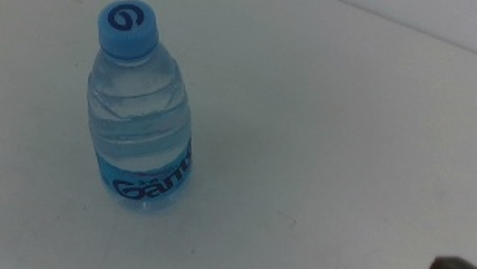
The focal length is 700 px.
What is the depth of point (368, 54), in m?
0.576
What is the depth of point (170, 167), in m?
0.455
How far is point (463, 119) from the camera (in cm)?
53.4
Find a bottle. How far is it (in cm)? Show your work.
Location: (139, 101)
Edge pixels: (88, 105), (187, 105)
Apparent size = 187 - 88 = 99 px
Real size ≈ 6.1 cm
Depth = focal length · real size / apparent size = 700 · 6.1 / 99 = 43.1 cm
